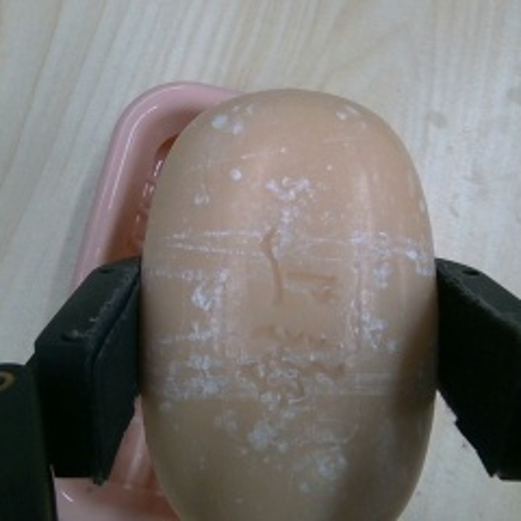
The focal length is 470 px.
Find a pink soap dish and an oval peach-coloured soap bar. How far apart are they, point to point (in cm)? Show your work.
Pink soap dish: pixel (161, 111), depth ~ 13.2 cm
Oval peach-coloured soap bar: pixel (289, 278), depth ~ 7.5 cm
Gap across the image ~ 5.4 cm
Depth gap = 13.2 - 7.5 = 5.7 cm
Straight-line distance = sqrt(gap across the image**2 + depth gap**2) = sqrt(5.4**2 + 5.7**2) = 7.9 cm
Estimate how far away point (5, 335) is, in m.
0.15
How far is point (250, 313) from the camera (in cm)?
7.5
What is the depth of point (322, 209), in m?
0.08
